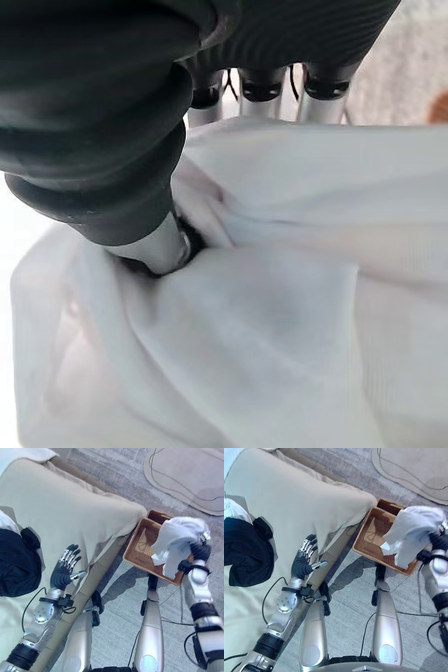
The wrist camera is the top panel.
what depth is the surface at x=102, y=277 at
Tell me briefly.

Measured from the camera, the surface at x=102, y=277 is 3.1 in away.

what depth is the surface at x=257, y=128 at
Tell me briefly.

Measured from the camera, the surface at x=257, y=128 is 3.9 in away.

what depth is the surface at x=16, y=84 at
Tell me briefly.

Measured from the camera, the surface at x=16, y=84 is 1.5 in away.

what depth is the surface at x=269, y=216 at
Tell me briefly.

Measured from the camera, the surface at x=269, y=216 is 3.6 in away.

what depth is the surface at x=441, y=26 at
Tell me briefly.

Measured from the camera, the surface at x=441, y=26 is 20.4 in away.

what depth is the surface at x=239, y=207 at
Tell me briefly.

Measured from the camera, the surface at x=239, y=207 is 3.6 in away.

So how far is the surface at x=44, y=289 from the surface at x=257, y=128? Tell me briefly.

The 3D distance between the surface at x=44, y=289 and the surface at x=257, y=128 comes to 3.9 in.

